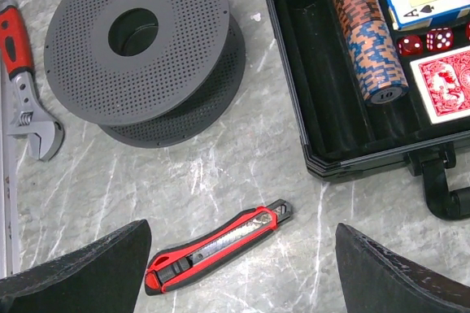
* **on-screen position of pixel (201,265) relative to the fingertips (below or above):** below
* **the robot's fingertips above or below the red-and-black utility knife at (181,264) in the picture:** above
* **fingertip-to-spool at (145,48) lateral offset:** left by 4.4 inches
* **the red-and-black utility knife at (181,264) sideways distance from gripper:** left by 2.5 inches
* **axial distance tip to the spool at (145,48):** 10.5 inches
